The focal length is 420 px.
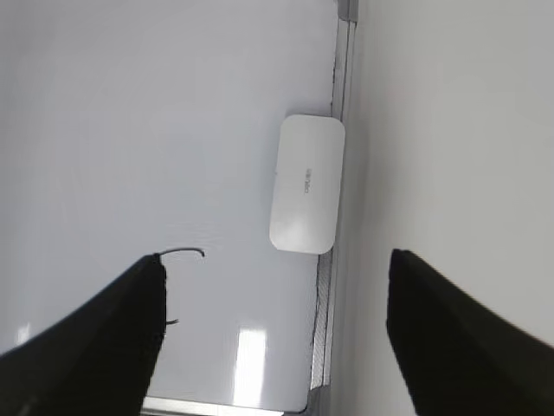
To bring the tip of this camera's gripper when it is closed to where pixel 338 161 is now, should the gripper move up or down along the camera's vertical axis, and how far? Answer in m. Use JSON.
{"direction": "up", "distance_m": 0.056}

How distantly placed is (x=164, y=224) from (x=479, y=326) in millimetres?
378

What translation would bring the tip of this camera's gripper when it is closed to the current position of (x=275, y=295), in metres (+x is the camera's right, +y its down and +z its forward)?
(-0.002, 0.075, 0.289)

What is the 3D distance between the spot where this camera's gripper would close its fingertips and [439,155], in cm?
28.9

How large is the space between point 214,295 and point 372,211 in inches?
6.89

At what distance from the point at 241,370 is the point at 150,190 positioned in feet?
0.647

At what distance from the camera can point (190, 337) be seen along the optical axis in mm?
408

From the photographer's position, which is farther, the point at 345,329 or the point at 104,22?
the point at 104,22

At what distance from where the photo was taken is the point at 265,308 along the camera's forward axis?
0.408 m

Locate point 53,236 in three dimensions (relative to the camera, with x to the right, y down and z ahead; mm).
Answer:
(-227, 44, 430)

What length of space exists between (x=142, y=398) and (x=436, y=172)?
0.322m

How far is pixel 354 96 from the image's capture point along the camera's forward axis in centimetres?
44.0

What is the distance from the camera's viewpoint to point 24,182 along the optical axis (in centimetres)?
44.1

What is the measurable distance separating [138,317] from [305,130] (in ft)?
1.149

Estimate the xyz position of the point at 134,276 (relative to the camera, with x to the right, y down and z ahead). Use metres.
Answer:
(-0.034, 0.020, 0.101)

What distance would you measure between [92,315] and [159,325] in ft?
0.099

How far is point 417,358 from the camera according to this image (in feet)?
0.326

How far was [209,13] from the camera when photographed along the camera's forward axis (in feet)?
1.506

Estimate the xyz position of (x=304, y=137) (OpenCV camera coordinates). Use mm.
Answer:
(26, -55, 430)

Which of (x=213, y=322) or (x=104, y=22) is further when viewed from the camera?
(x=104, y=22)

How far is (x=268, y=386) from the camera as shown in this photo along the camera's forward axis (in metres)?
0.397

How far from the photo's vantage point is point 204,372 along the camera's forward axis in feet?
1.320

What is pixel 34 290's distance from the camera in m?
0.423

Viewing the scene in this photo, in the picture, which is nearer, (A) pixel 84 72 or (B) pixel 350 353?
(B) pixel 350 353

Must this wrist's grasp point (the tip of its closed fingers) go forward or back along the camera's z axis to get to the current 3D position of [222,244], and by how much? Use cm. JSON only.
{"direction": "forward", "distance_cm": 29.9}
